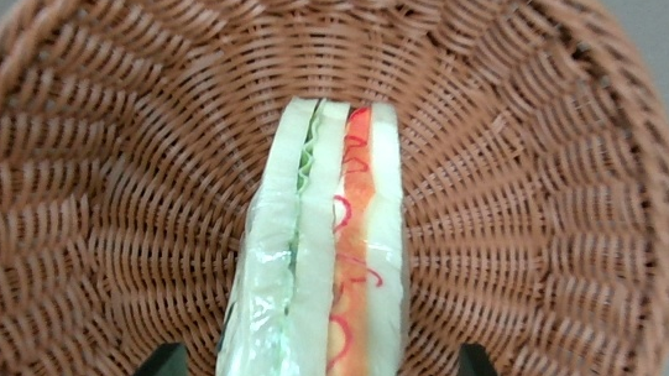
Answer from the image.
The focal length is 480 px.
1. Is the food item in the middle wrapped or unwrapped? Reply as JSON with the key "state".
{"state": "wrapped"}
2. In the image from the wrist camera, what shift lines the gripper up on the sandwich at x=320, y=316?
0.000 m to the left, then 0.021 m up
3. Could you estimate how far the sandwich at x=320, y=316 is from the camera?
around 0.143 m
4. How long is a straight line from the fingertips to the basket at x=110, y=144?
around 0.141 m
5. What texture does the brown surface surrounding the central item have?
It has a woven, wicker-like texture.
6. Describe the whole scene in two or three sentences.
A sandwich in shiny clear wrapping, with green and orange-red layers between pale slices, sits inside a round brown wicker basket. The view is from above, and dark gripper tips show at the bottom edge. A bit of grey surface is visible in the upper corners.
